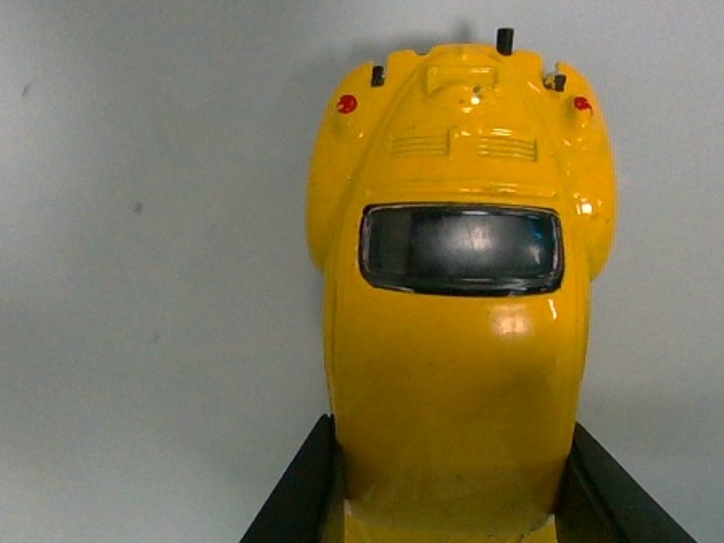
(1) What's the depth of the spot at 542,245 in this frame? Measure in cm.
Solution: 7.8 centimetres
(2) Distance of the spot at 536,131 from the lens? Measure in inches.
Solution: 3.2 inches
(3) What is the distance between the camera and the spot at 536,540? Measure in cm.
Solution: 9.7 centimetres
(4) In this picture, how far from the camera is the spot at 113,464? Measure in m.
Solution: 0.184 metres
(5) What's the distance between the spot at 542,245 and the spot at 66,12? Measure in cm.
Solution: 10.4 centimetres
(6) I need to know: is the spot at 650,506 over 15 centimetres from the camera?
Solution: no
